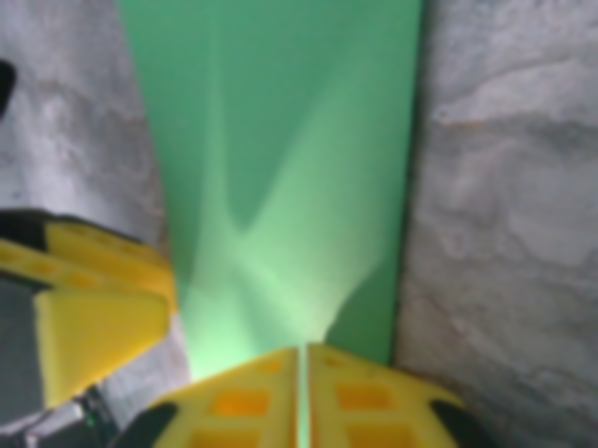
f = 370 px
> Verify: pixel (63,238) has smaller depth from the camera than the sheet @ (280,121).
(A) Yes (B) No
B
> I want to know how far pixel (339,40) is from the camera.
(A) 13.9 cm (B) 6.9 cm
B
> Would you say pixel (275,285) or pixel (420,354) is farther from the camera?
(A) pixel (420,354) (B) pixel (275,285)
B
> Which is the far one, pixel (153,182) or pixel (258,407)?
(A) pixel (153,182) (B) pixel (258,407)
A
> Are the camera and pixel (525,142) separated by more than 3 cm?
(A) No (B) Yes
B
